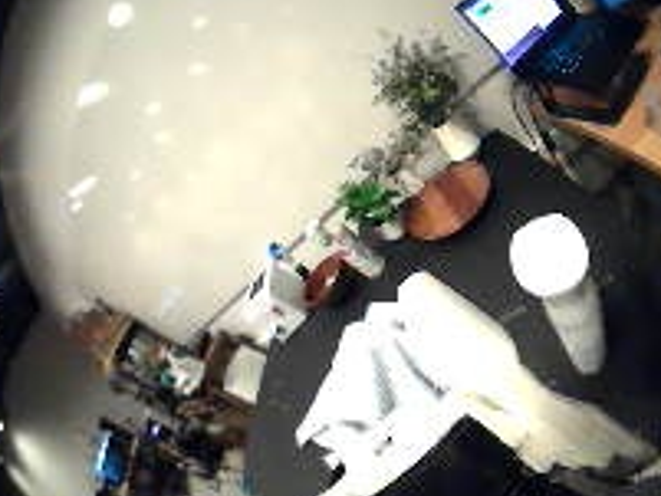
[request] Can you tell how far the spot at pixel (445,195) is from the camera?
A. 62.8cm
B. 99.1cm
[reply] A
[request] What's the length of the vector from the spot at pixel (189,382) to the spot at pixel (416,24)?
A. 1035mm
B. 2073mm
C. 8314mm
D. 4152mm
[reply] B
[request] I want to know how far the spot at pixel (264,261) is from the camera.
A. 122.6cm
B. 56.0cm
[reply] A
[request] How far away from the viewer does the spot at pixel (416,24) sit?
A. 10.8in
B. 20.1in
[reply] B
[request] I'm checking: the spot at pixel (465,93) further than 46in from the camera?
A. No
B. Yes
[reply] A
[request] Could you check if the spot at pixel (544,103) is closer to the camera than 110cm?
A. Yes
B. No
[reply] A
